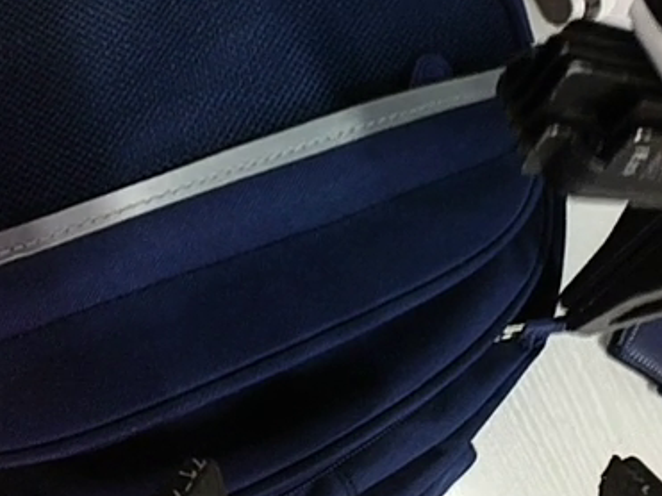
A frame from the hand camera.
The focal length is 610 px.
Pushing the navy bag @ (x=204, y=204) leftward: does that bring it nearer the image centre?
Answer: no
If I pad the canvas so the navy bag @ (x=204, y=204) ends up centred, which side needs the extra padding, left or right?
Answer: left
